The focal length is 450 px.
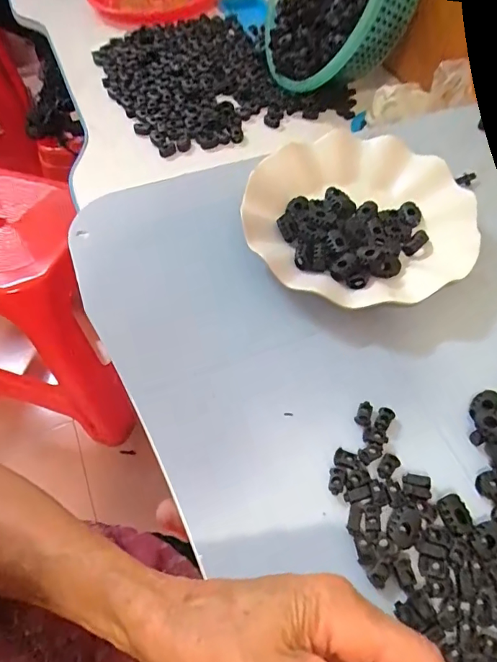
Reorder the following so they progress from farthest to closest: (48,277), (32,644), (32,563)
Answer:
(48,277) > (32,644) > (32,563)

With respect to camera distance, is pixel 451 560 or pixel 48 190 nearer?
pixel 451 560

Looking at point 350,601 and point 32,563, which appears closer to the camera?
point 350,601

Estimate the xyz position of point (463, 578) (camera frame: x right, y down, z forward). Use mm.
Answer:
(114, 132, 240)

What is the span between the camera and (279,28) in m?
0.601

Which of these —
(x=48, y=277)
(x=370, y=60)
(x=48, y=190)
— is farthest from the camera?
(x=48, y=190)

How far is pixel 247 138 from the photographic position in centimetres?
56.2

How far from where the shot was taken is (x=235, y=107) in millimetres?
585

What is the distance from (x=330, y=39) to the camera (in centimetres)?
52.9

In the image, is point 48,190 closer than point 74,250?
No

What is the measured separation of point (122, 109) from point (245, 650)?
0.616 meters

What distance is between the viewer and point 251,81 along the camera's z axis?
2.016 ft

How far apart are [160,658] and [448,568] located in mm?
155

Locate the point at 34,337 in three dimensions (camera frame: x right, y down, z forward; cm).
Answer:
(-39.1, 1.2, 82.3)

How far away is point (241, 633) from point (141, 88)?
617 millimetres

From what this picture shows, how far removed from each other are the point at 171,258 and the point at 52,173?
0.734m

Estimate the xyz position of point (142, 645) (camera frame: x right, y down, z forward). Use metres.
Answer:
(-0.046, 0.135, 0.194)

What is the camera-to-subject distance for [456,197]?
366 millimetres

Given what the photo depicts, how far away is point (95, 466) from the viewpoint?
3.490 feet

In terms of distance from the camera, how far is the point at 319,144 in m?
0.389

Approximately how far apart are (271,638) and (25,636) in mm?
191

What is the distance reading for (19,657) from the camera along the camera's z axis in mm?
271

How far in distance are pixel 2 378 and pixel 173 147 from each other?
654 mm
